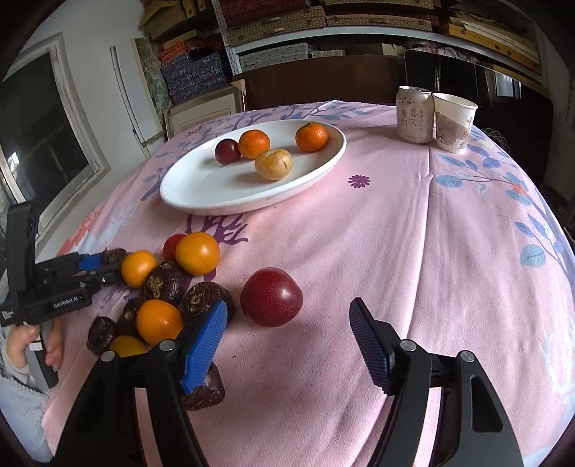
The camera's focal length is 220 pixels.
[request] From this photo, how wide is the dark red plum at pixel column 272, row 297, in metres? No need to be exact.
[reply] About 0.04 m.
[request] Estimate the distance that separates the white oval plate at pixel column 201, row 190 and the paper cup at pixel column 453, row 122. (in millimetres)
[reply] I'd say 372 mm.
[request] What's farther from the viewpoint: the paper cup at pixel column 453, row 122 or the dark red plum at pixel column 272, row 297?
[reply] Looks like the paper cup.
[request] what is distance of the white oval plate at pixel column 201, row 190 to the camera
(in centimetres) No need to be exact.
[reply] About 28 cm from the camera.
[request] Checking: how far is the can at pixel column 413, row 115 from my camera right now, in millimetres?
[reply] The camera is 252 mm from the can at pixel column 413, row 115.
